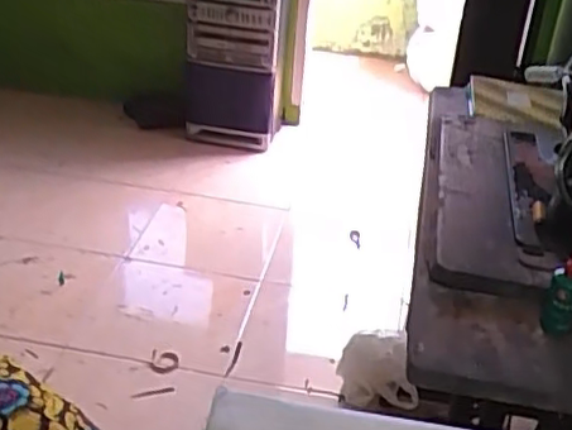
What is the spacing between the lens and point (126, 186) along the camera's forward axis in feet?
8.71

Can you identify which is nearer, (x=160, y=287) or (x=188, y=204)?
(x=160, y=287)

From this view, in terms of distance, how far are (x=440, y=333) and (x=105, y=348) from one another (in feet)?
4.32

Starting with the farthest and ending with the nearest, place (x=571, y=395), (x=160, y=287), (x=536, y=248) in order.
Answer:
(x=160, y=287) > (x=536, y=248) > (x=571, y=395)

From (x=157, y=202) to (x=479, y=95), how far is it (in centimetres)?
146.0

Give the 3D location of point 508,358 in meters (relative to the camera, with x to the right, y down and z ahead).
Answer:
(0.258, 0.166, 0.895)

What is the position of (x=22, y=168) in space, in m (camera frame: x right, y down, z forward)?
(-0.895, -0.157, 2.694)

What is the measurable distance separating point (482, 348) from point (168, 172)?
2.06 meters

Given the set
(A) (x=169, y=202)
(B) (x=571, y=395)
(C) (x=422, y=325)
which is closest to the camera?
(B) (x=571, y=395)

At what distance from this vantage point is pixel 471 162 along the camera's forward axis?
1.26 metres

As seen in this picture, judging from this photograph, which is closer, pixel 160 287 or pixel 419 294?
pixel 419 294

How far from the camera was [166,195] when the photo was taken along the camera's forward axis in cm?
271.1

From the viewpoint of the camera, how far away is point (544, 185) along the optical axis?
1145mm

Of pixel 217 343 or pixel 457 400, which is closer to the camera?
pixel 457 400

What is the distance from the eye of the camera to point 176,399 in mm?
1869

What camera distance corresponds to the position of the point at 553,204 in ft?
3.69

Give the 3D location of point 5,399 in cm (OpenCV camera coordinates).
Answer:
(-46.2, 30.3, 131.1)

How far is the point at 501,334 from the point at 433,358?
0.317ft

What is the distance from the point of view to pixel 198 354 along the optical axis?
6.727 feet

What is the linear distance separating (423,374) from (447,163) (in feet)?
1.56

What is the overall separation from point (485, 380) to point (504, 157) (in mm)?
535

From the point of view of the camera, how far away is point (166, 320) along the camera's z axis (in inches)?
86.45

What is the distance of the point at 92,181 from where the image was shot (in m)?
2.63
